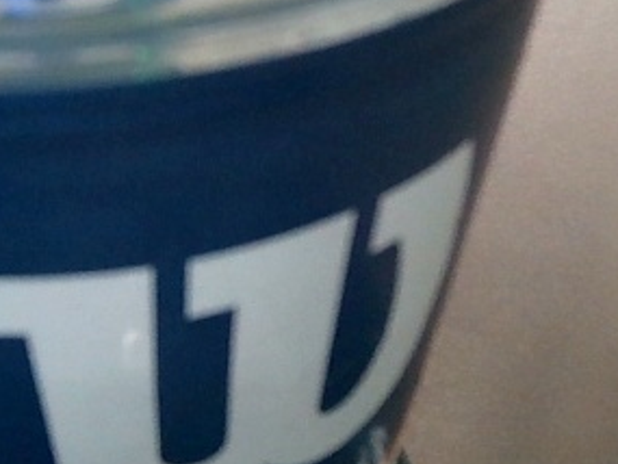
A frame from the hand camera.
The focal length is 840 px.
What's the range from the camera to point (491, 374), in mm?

274 millimeters.

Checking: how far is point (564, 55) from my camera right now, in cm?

39.7 centimeters.

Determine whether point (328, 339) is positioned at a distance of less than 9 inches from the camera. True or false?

True.

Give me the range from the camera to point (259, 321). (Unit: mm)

83 millimeters.

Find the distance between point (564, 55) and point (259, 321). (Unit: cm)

34.8 centimeters.

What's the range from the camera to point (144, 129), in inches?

2.7 inches.

